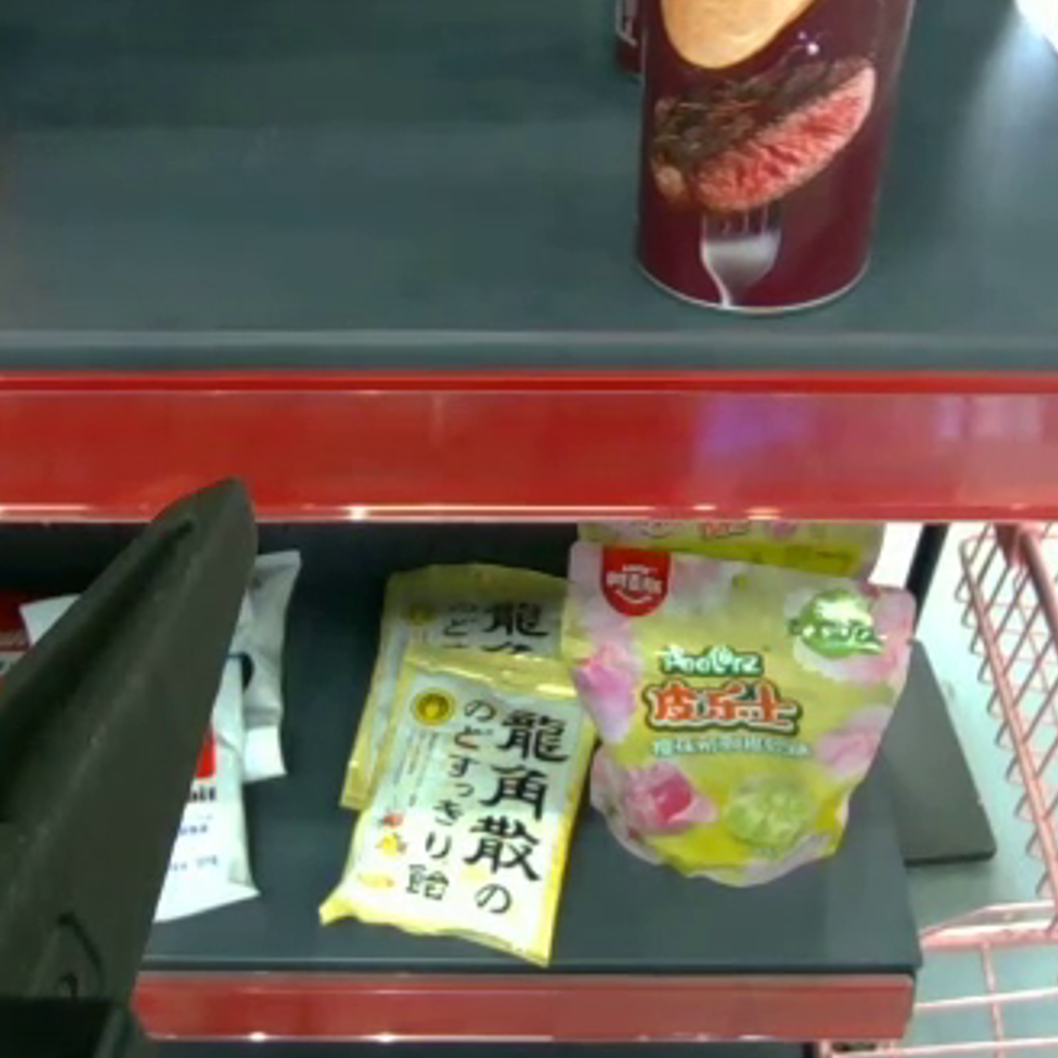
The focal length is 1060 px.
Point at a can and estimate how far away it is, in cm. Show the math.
Pixel: (775, 46)
Edges: (644, 139), (886, 142)
Apparent size = √((886 - 644)² + (142 - 139)²) = 242 px
True size ≈ 5.8 cm
Depth = focal length · true size / apparent size = 1060 · 5.8 / 242 = 25.4 cm
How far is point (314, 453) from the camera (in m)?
0.28
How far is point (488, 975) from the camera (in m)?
0.57
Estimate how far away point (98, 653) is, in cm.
9.8
